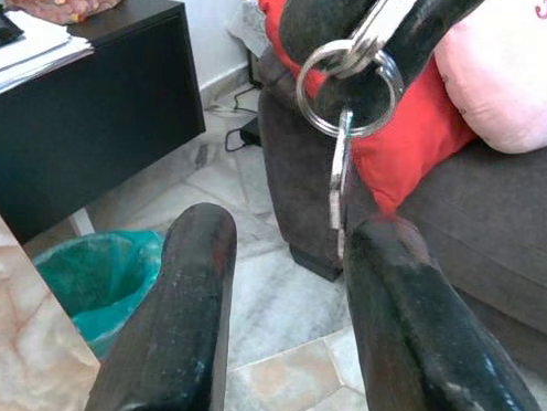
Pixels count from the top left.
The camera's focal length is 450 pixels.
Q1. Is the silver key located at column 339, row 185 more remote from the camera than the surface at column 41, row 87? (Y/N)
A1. N.

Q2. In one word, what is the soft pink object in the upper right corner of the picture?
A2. Cushion

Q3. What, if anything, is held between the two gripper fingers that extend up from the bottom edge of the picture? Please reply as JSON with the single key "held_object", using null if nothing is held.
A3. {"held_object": null}

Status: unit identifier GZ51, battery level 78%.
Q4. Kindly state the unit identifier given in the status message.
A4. The unit identifier is GZ51.

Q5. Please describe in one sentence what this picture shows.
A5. A gripper with dark fingers is seen in a room with a marble-like tiled floor, a grey sofa with cushions, a black piece of furniture and a lined waste bin, while metal keys on a ring hang in the upper part of the view.

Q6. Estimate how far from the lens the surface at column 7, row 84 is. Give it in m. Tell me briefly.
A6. Somewhere near 0.719m.

